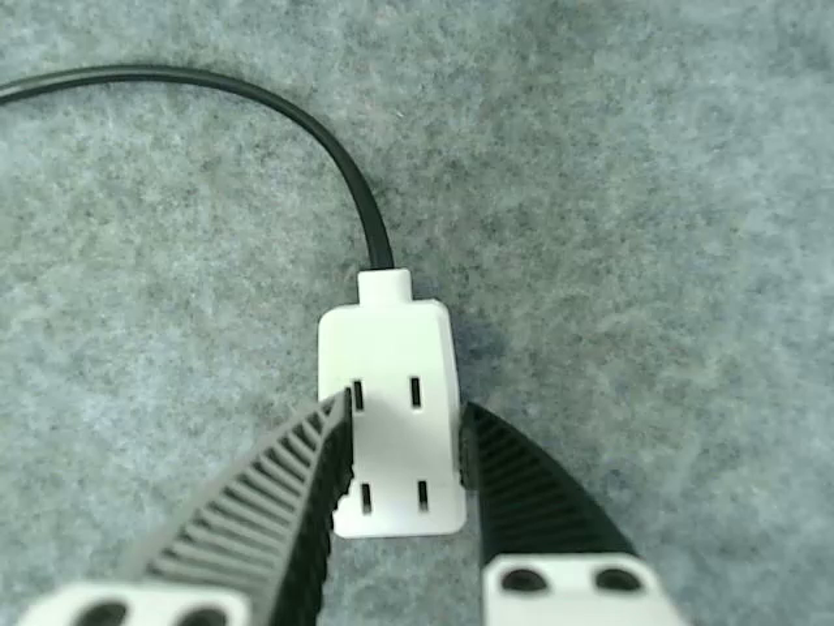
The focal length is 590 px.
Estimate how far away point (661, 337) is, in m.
0.145
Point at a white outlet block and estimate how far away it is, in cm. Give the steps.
Position in the image: (390, 343)
Edges: (381, 271), (398, 536)
Span in pixels = √((398 − 381)² + (536 − 271)²) = 266 px
Real span ≈ 5.5 cm
Depth = focal length × real span ÷ span in pixels = 590 × 5.5 ÷ 266 = 12.2 cm
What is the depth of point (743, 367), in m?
0.148
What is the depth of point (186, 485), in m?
0.139
